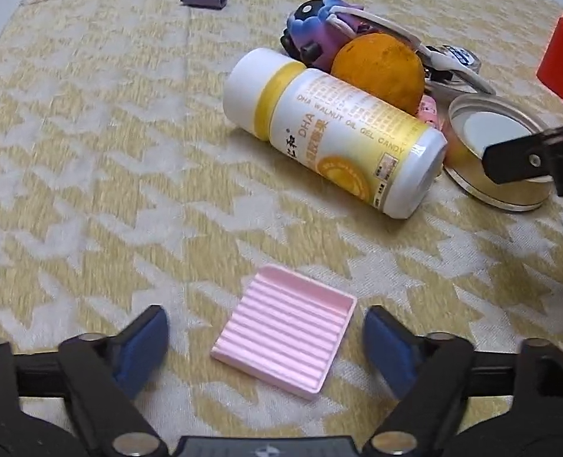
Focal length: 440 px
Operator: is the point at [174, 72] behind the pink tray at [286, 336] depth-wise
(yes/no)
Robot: yes
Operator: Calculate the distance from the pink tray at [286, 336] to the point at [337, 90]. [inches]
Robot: 4.3in or so.
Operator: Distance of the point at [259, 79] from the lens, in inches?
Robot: It's 7.9in away.
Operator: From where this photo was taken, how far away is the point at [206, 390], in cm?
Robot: It's 14.9cm away.
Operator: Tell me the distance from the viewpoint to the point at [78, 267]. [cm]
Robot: The camera is 17.5cm from the point at [78, 267].
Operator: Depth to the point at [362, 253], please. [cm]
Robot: Estimated at 19.3cm.
